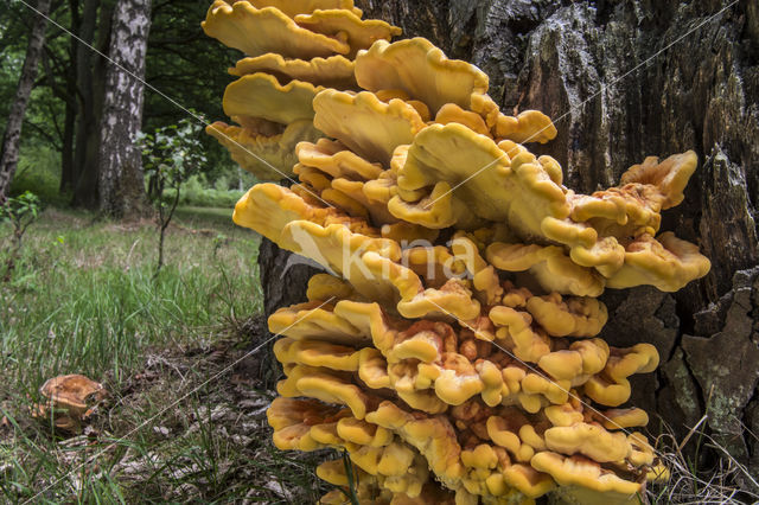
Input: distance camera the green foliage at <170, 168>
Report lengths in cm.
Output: 300 cm.
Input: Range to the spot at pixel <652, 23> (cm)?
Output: 137 cm.
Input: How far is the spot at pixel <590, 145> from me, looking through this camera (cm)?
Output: 135 cm.
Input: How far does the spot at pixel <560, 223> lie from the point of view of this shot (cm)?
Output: 109 cm.
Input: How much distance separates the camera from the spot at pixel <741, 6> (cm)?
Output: 126 cm.
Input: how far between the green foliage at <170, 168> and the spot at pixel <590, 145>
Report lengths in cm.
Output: 218 cm.
